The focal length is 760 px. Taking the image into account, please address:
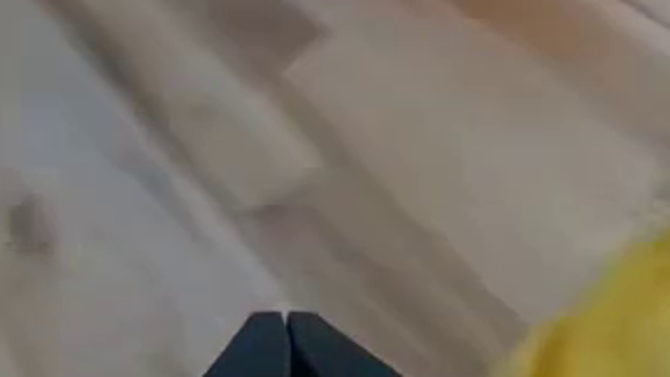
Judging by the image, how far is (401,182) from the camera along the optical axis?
288 mm

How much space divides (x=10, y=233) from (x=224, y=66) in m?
0.117

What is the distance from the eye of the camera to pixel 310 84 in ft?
1.046

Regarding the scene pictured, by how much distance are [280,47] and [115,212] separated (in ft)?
0.334

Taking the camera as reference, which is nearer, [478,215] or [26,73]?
[478,215]

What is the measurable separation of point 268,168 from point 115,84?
0.297 ft

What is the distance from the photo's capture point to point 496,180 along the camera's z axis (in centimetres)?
28.3

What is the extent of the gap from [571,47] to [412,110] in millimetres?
65

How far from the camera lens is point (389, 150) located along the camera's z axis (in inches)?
11.66

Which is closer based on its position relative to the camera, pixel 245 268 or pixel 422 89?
pixel 245 268

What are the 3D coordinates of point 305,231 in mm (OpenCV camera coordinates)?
(-12, 16, 282)

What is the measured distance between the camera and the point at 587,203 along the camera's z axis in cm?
27.4

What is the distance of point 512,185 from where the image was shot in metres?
0.282

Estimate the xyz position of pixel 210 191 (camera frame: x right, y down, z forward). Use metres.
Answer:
(-0.050, 0.001, 0.297)

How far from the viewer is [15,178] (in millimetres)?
314

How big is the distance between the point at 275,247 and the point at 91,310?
74 mm

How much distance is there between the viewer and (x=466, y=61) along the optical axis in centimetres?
31.4

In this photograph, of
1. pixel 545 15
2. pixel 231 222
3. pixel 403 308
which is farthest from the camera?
pixel 545 15

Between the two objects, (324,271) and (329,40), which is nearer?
(324,271)

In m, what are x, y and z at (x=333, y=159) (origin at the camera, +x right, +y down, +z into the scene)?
(-0.001, -0.011, 0.297)

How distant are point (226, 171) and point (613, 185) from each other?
14.0 cm

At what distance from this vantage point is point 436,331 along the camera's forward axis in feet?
0.839

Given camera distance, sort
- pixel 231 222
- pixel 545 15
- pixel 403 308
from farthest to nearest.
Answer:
pixel 545 15 → pixel 231 222 → pixel 403 308
